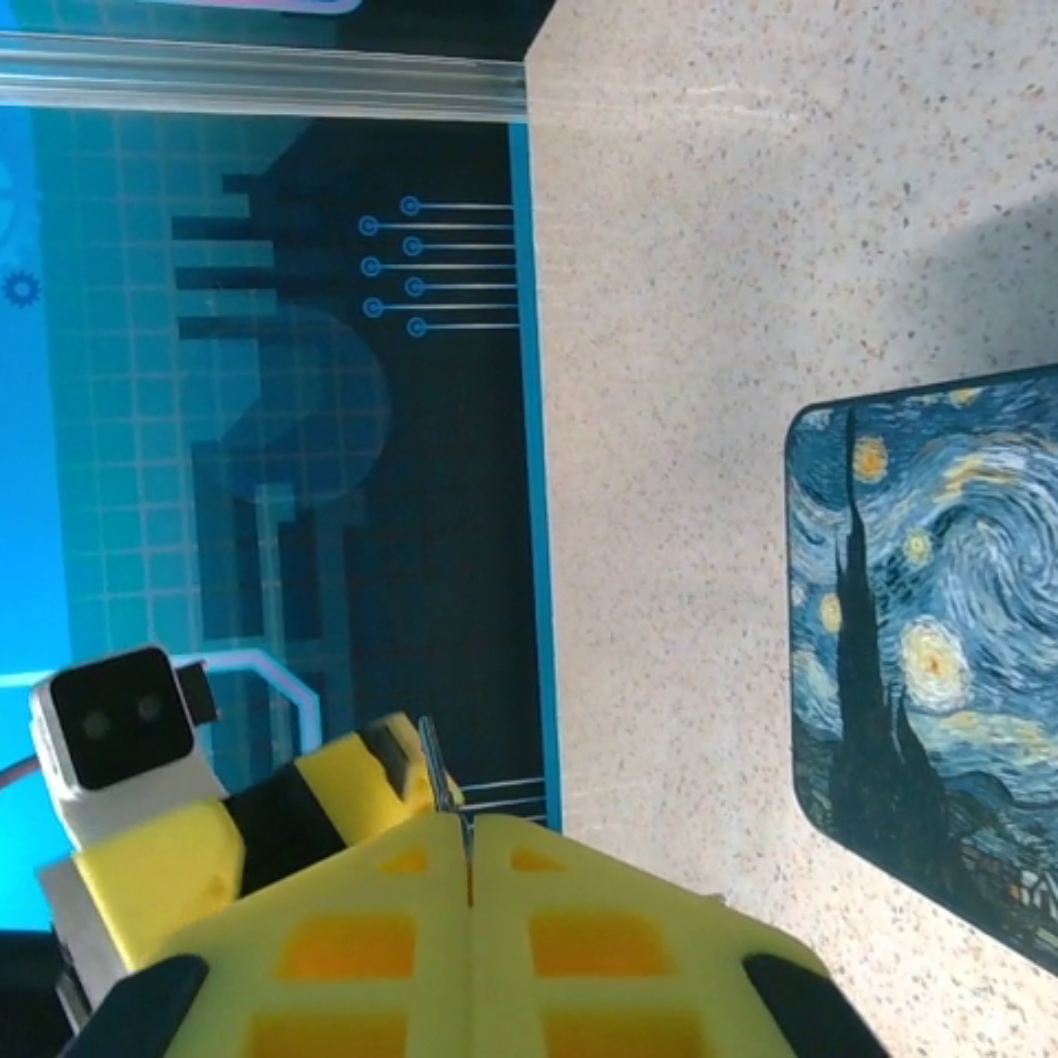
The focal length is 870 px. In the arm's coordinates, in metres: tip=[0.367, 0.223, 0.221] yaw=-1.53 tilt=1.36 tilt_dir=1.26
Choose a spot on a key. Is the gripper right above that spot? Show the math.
Key: at (439, 774)
Where the gripper would land: right of the picture
Error right in the picture: about -0.147 m
Error up in the picture: about -0.051 m
Picture right, in the arm's axes = (cos(yaw), sin(yaw)) = (cos(-1.53), sin(-1.53)) = (0.041, -0.999)
Picture up, in the arm's axes = (-sin(yaw), cos(yaw)) = (0.999, 0.041)
Move = error right * picture right + error up * picture up = -0.147 * (0.041, -0.999) + (-0.051) * (0.999, 0.041) = (-0.057, 0.145) m
Target = tip + move = (0.367, 0.223) + (-0.057, 0.145) = (0.310, 0.368) m
Length of the move = sqrt((-0.057)^2 + 0.145^2) = 0.156 m
Lined up (within 0.02 m)? 0.156 >= 0.02, so no
